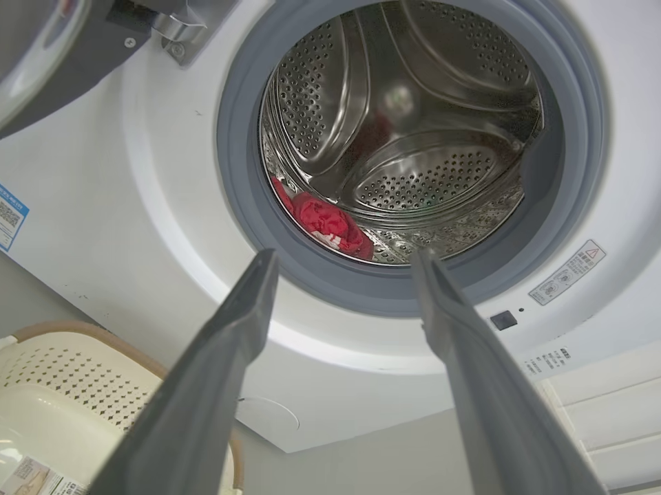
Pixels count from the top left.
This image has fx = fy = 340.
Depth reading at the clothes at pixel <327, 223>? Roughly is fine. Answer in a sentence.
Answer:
It's 483 mm away.
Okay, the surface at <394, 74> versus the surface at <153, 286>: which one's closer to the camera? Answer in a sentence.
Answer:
The surface at <153, 286> is in front.
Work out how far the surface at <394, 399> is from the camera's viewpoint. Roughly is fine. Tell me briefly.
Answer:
About 459 mm.
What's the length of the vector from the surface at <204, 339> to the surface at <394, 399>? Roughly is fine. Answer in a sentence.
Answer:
It comes to 438 mm.
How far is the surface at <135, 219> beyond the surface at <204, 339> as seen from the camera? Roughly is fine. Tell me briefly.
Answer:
293 mm, approximately.
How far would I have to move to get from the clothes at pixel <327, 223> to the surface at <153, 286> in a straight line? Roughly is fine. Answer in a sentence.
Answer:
That's roughly 233 mm.
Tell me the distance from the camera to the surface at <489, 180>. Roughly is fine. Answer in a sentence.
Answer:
The surface at <489, 180> sits about 698 mm away.
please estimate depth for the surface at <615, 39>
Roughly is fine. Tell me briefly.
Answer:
Around 217 mm.
